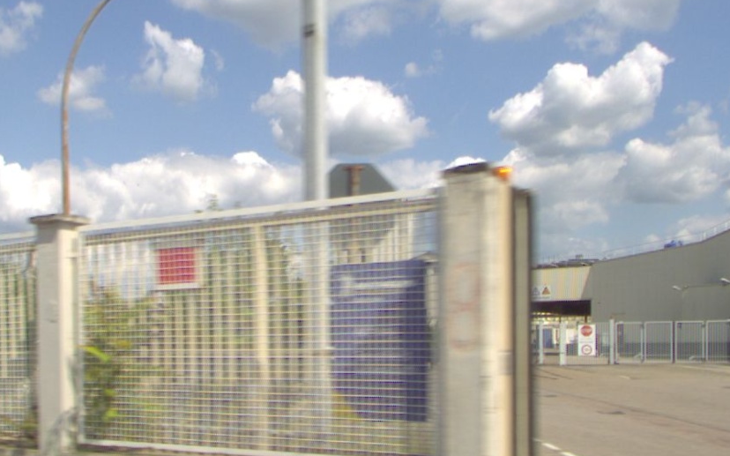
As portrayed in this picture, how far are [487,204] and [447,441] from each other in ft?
5.23

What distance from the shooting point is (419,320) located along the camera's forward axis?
6535mm

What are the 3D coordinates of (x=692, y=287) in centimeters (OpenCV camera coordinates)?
(2851, 536, 8143)

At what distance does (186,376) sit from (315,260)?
1.49 m

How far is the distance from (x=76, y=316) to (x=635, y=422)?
13.3 meters

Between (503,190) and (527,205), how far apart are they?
264 millimetres

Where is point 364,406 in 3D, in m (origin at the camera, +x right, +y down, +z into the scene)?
(0.00, 1.34, 6.76)

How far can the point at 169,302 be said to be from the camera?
24.0ft

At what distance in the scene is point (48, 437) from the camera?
24.2ft

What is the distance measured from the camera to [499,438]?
587 cm

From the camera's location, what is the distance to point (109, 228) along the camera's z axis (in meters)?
7.43

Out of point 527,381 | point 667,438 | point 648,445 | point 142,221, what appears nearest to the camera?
point 527,381

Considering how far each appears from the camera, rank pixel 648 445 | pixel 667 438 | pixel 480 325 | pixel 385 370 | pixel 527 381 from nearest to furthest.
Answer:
pixel 480 325
pixel 527 381
pixel 385 370
pixel 648 445
pixel 667 438

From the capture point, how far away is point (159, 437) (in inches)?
290

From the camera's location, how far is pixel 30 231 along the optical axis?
7.86 m

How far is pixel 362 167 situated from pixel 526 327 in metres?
3.59

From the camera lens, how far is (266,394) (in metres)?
7.02

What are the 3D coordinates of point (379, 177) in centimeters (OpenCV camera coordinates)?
(13, -50, 948)

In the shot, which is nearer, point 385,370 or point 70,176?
point 385,370

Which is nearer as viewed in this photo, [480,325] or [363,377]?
[480,325]

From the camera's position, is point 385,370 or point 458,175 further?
point 385,370

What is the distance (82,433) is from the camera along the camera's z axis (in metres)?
7.43

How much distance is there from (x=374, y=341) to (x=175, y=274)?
2.00m
